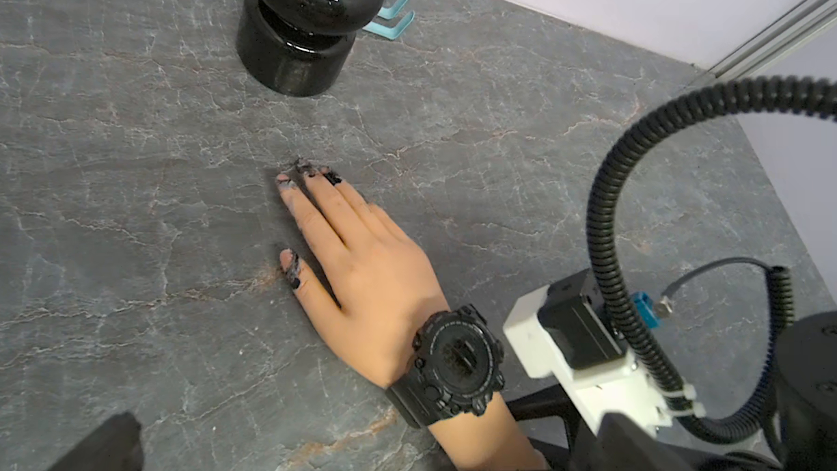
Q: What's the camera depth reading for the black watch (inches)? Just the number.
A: 9.7
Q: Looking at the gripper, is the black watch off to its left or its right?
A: right
